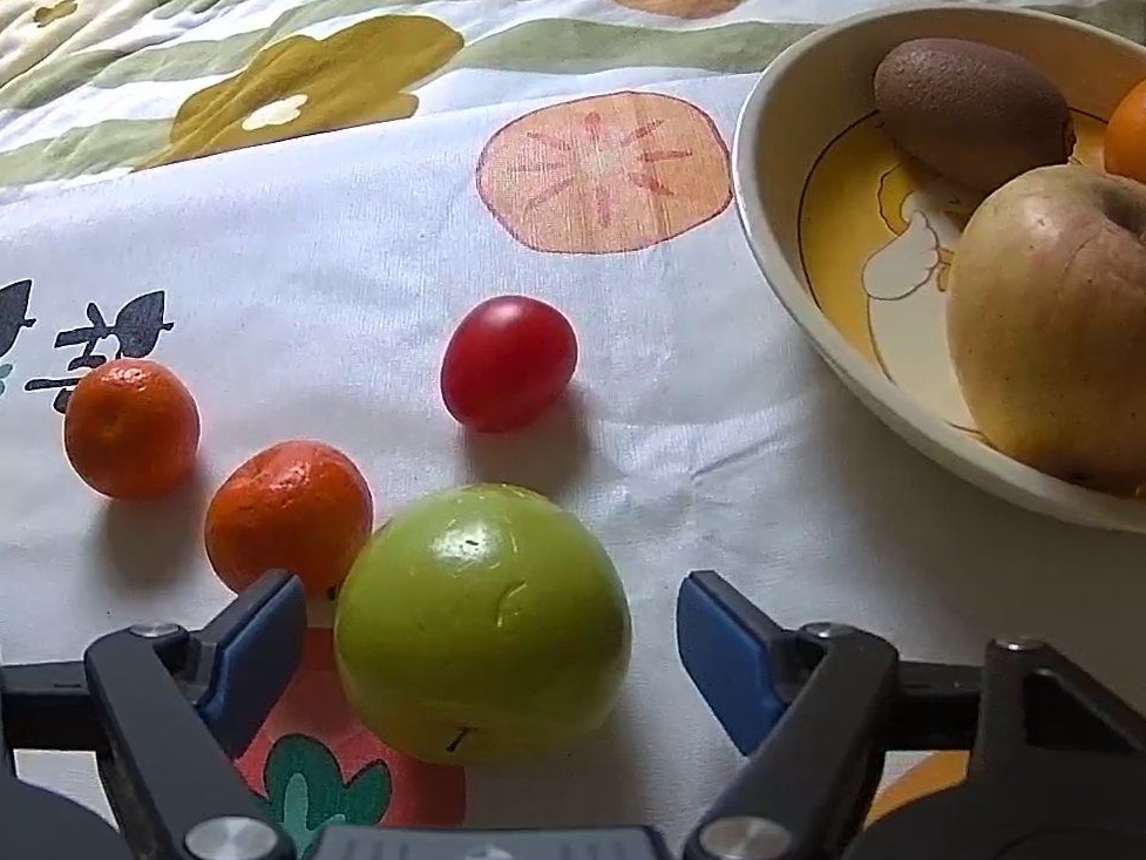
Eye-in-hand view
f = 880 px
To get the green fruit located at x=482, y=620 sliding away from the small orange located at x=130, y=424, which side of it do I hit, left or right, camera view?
left
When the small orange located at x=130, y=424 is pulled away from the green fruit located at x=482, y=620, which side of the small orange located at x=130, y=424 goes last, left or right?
right
